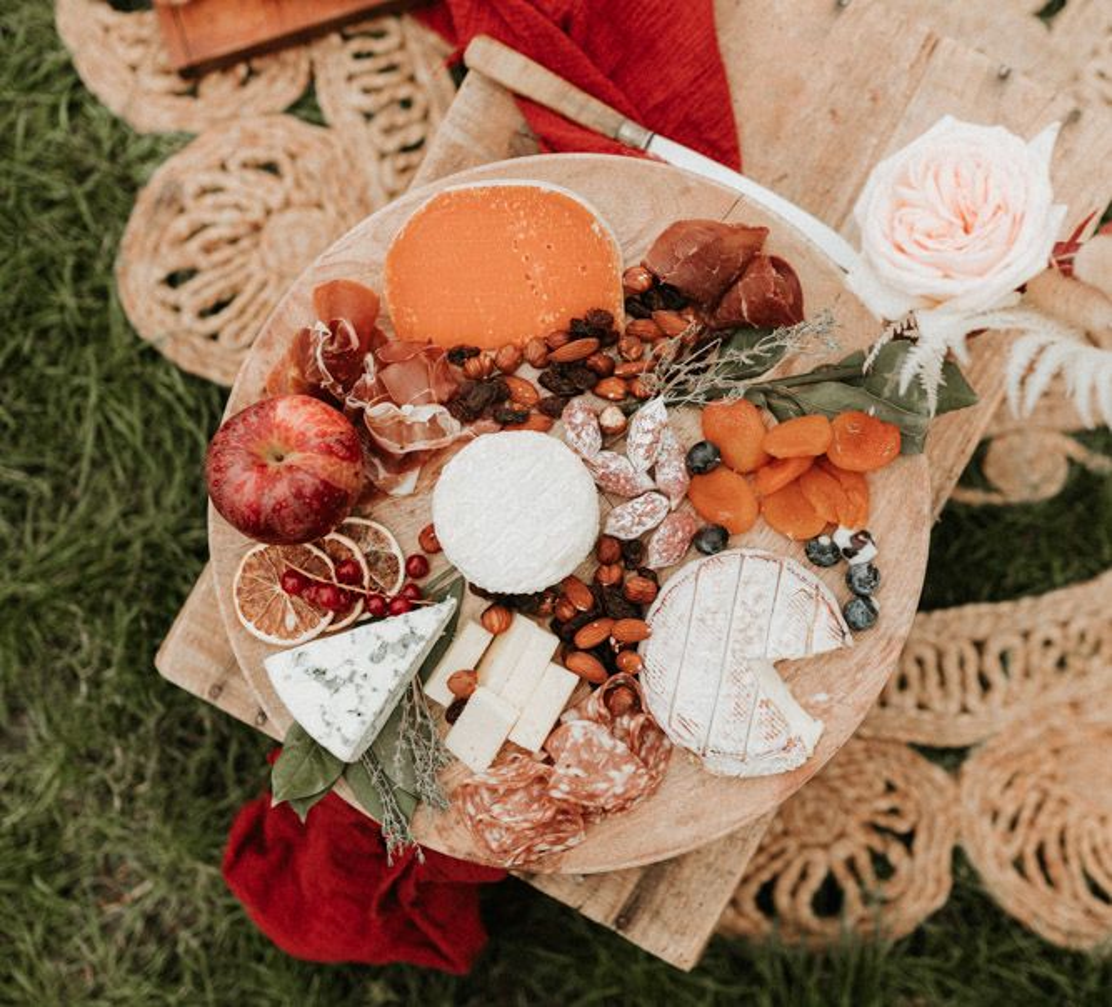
> Check whether the width of the wooden tray is under 200 mm. Answer yes or no.
no
> real length of the blue cheese wedge seen at (355, 677) (millimeters)? Leave out the unit.
97
> So how long's the cheese knife (millimeters)? Leave out the unit.
245
